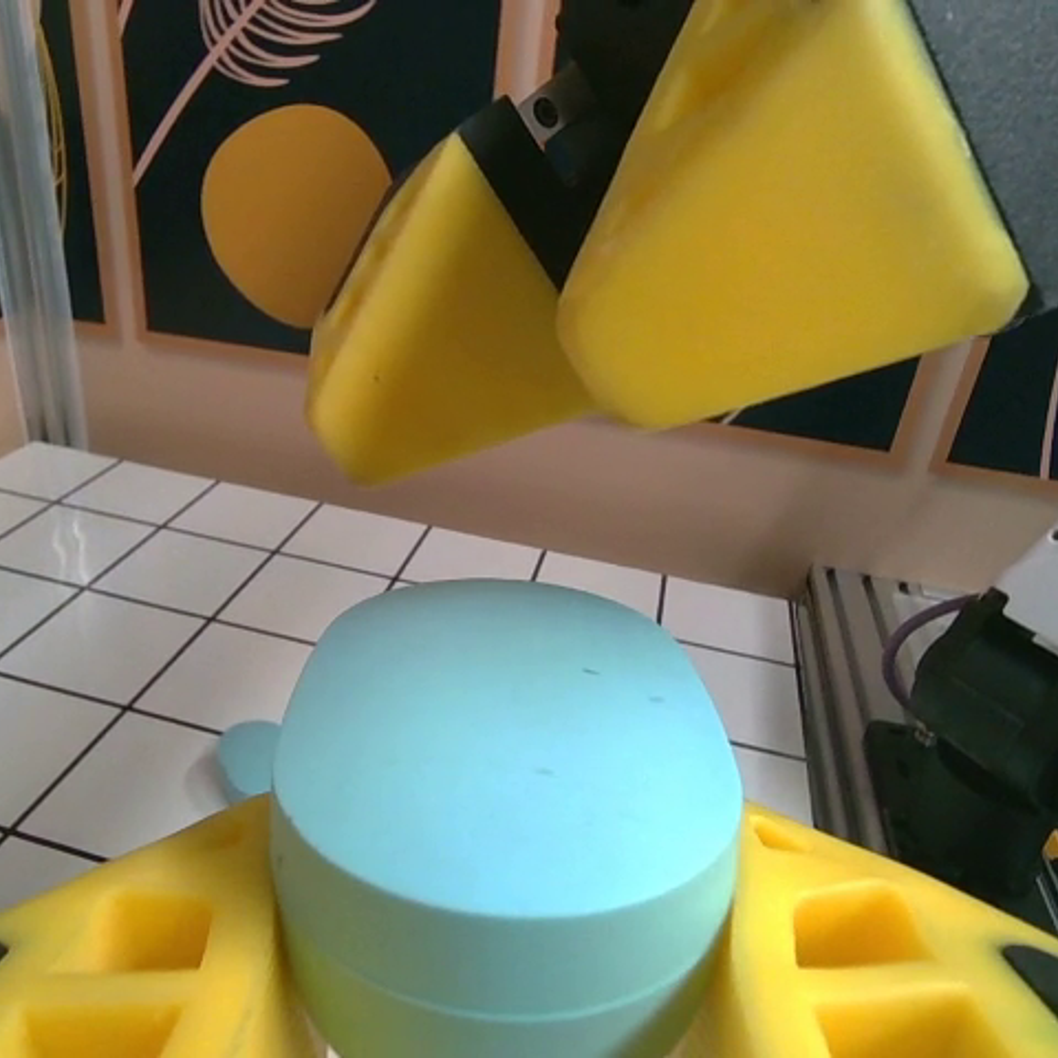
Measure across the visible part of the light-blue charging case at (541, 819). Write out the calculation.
Real size ≈ 3.4 cm
Edge pixels: (272, 819), (739, 819)
Apparent size = 739 − 272 = 467 px
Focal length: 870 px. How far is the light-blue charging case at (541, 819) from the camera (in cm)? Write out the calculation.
Distance = focal length × real size / apparent size = 870 × 3.4 / 467 = 6.3 cm
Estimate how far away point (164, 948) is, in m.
0.069
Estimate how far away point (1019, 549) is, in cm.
70.5
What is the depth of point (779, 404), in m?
0.699
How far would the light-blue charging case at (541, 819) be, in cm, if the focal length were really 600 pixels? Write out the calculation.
Distance = focal length × real size / apparent size = 600 × 3.4 / 467 = 4.4 cm
